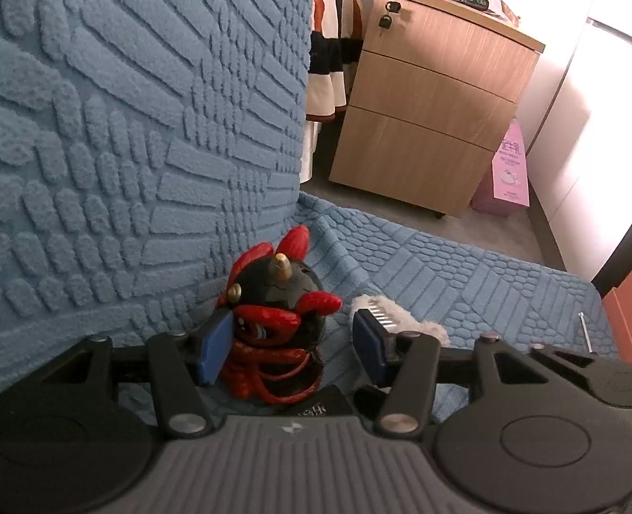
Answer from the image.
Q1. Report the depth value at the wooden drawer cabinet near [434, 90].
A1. 734 millimeters from the camera.

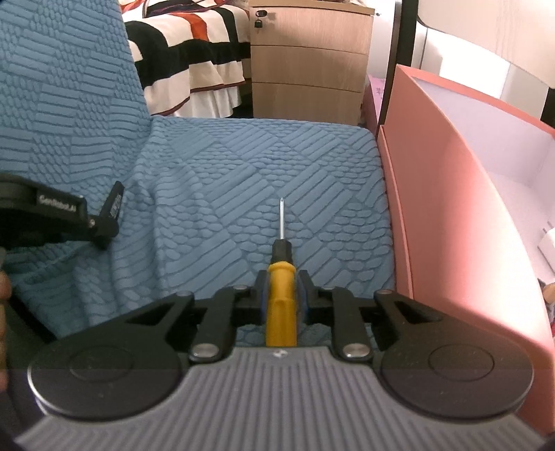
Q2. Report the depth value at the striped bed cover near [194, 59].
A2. 546 millimeters from the camera.

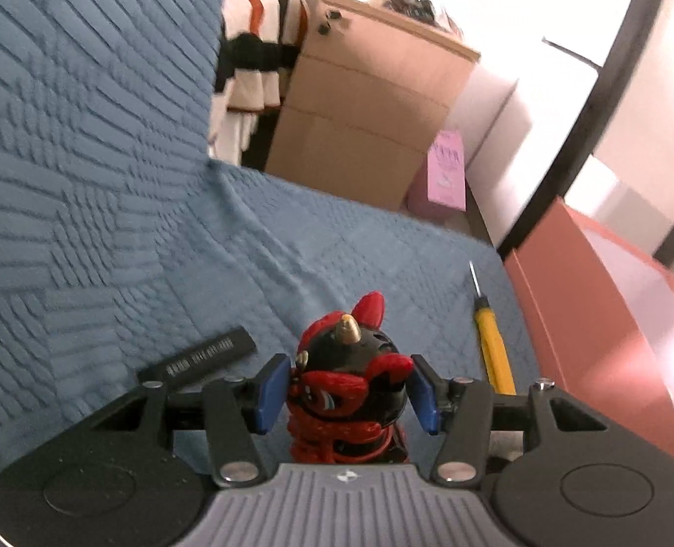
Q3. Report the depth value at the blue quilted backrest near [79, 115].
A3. 148 millimeters from the camera.

